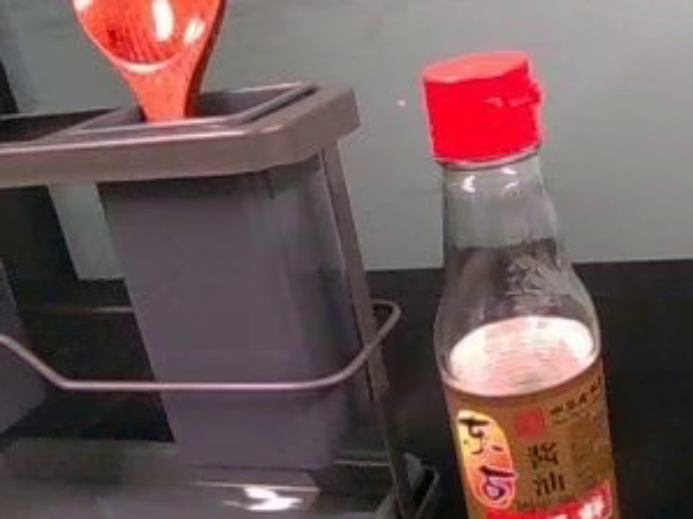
[request] The bottle @ (x=529, y=443) to the spot at (x=353, y=323), how far?
[reply] 8.5 cm
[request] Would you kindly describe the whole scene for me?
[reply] A grey utensil holder in a metal rack stands on the left, with a reddish-brown spoon sticking out of it. To its right is a glass bottle with a red cap and a brown label bearing Chinese characters. Behind them is a plain grey-green surface above a black area.
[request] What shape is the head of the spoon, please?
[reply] The head of the spoon is a rounded oval that narrows towards the handle.
[request] How far away from the viewer does the bottle @ (x=529, y=443) sit?
[reply] 25.4 cm
[request] does the spot at (x=687, y=119) exceed 180 cm in distance from the camera
Answer yes or no.
[reply] no
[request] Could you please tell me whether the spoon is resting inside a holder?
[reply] Yes, it is.
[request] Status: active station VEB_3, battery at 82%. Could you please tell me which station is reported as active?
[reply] VEB_3
